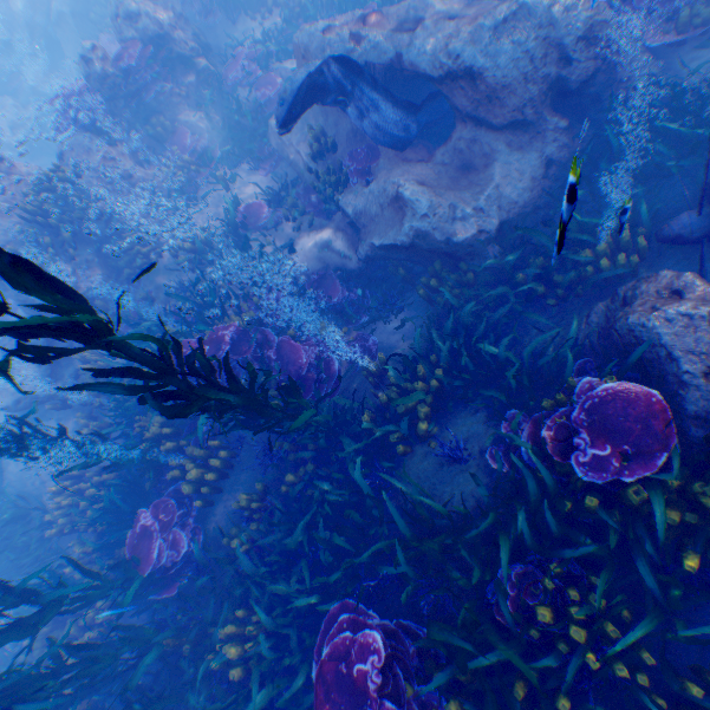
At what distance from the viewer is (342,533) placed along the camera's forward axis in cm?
555

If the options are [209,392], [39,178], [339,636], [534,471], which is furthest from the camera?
[39,178]

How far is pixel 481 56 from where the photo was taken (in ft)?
19.2

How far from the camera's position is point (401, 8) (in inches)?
282

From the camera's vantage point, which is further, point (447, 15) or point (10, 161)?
point (10, 161)

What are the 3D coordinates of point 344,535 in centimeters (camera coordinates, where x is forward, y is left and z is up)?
(592, 16, -284)

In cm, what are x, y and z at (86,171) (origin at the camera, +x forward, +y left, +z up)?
(912, 636, 435)

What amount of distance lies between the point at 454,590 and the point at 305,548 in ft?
7.20

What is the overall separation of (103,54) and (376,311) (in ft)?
29.2

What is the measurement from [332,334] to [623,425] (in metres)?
5.37

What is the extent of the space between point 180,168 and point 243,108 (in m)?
2.49

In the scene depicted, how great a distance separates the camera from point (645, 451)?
12.6 ft

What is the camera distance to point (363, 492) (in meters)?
5.87

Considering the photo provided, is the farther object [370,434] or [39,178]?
[39,178]

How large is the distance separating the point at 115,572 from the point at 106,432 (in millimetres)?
3033

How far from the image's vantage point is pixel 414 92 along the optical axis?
7.97 meters

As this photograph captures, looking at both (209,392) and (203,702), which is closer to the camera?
(209,392)

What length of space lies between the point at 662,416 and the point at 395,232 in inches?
202

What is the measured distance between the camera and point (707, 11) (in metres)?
5.91

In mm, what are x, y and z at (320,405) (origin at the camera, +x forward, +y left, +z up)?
(7019, 629, -947)

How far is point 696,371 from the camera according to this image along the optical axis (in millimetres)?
4000

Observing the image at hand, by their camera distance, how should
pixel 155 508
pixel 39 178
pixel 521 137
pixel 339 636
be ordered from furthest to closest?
pixel 39 178, pixel 155 508, pixel 521 137, pixel 339 636

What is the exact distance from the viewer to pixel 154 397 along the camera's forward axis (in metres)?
3.73
